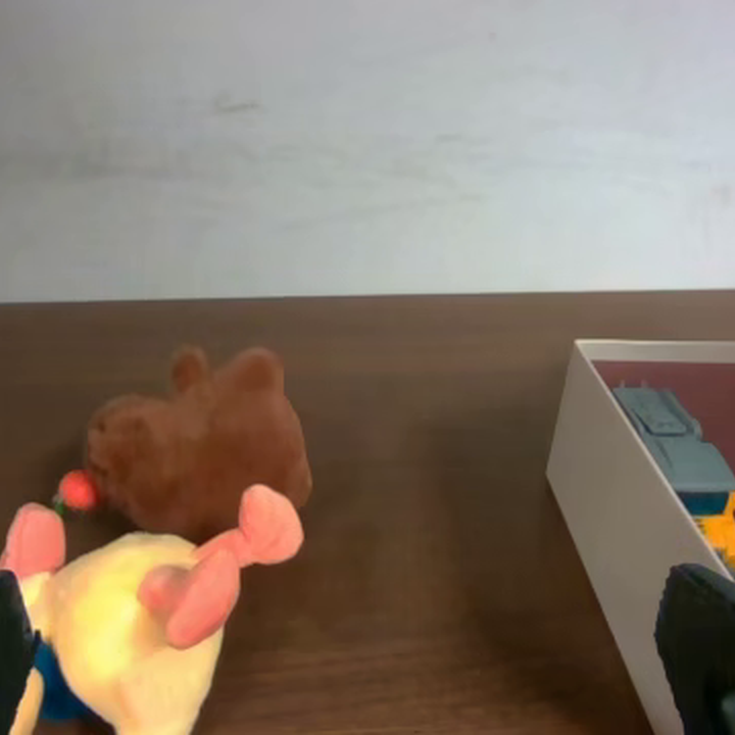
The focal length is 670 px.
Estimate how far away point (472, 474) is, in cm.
40.1
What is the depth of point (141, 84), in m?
0.526
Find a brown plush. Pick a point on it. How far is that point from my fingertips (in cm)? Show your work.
Where the fingertips would meet: at (344, 603), depth ≈ 9.5 cm
Brown plush: at (192, 446), depth ≈ 32.3 cm
Forward = object depth - fingertip depth = 32.3 - 9.5 = 22.8 cm
Right of the fingertips ≈ -7.6 cm
Down from the fingertips ≈ 0.4 cm
Straight-line distance = sqrt(forward^2 + right^2 + down^2) = sqrt(22.8^2 + (-7.6)^2 + 0.4^2) = 24.0 cm
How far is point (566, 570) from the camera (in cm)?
33.4
